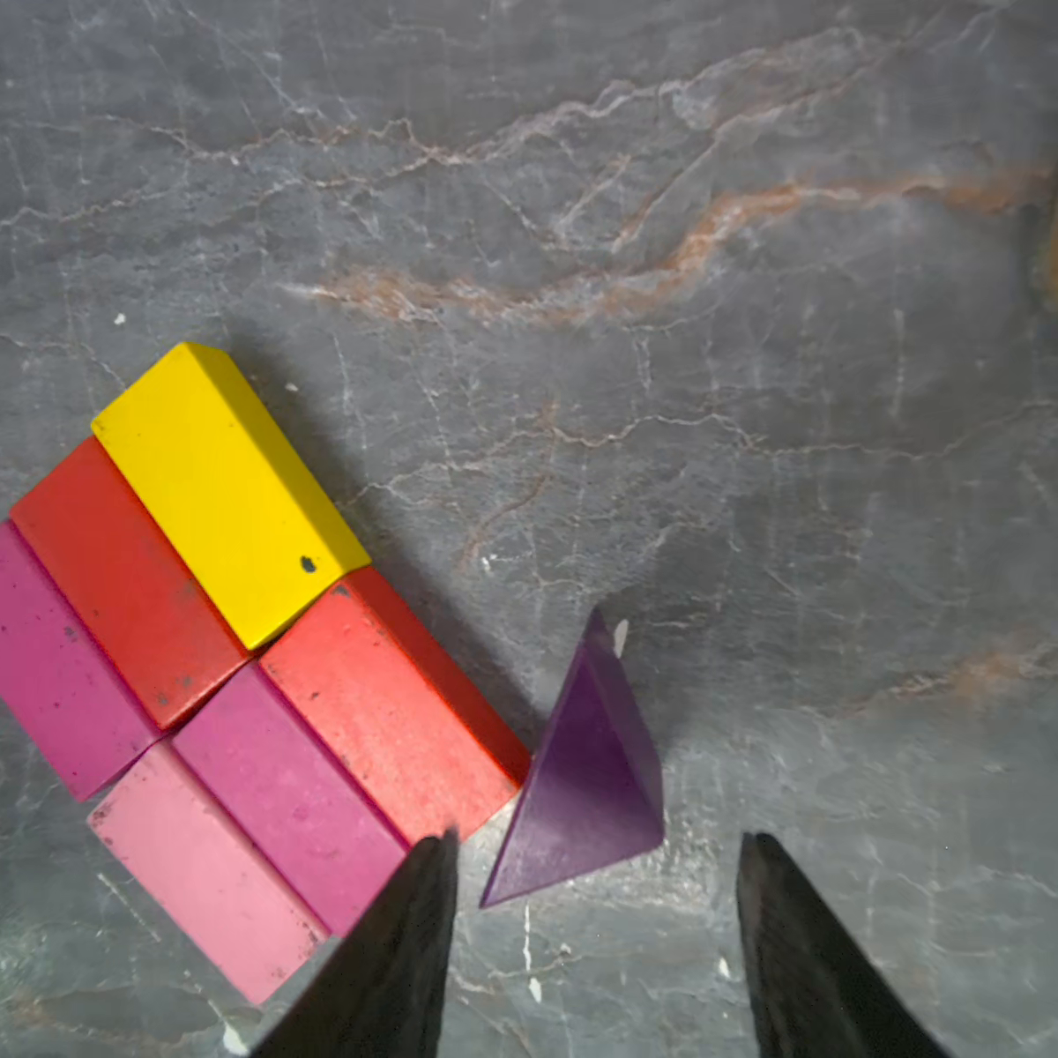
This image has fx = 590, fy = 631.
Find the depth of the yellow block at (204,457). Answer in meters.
I'd estimate 0.134 m.
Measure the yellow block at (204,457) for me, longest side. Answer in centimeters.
I make the yellow block at (204,457) about 6.0 cm.
